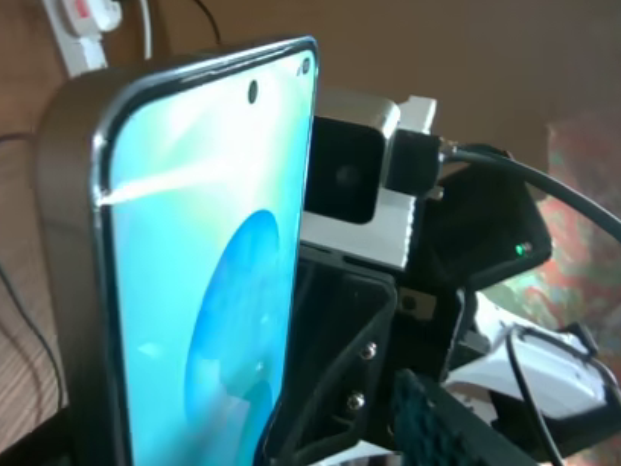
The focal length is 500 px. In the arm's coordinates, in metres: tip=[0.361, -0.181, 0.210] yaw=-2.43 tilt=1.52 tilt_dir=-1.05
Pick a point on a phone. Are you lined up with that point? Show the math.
Phone: at (172, 150)
Where the gripper would land if lowered straight down: (238, 400)
Gap right in the image ≈ -0.057 m
Gap up in the image ≈ -0.003 m
Image right, in the arm's axes = (cos(yaw), sin(yaw)) = (cos(-2.43), sin(-2.43)) = (-0.757, -0.653)
Image up, in the arm's axes = (-sin(yaw), cos(yaw)) = (0.653, -0.757)
Move = gap right * image right + gap up * image up = -0.057 * (-0.757, -0.653) + (-0.003) * (0.653, -0.757) = (0.041, 0.039) m
Target = tip + move = (0.361, -0.181) + (0.041, 0.039) = (0.402, -0.142) m
Distance to move = sqrt(0.041^2 + 0.039^2) = 0.057 m
Lined up (within 0.02 m)? 0.057 >= 0.02, so no
